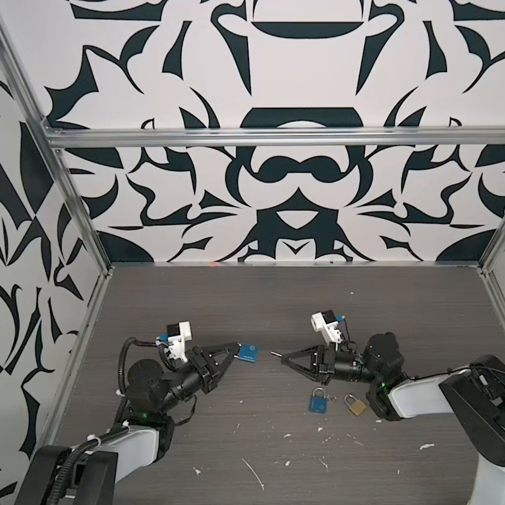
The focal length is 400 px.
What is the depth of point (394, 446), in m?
0.89
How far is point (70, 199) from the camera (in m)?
1.06
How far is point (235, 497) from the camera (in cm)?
82.3
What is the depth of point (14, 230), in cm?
86.7
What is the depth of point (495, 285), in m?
1.27
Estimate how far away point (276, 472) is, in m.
0.86
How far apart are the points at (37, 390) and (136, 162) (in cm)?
60.0
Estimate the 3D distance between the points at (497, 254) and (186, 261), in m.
0.96
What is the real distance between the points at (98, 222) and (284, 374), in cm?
73.3
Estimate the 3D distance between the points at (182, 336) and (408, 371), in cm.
44.3
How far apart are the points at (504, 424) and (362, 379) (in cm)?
30.6
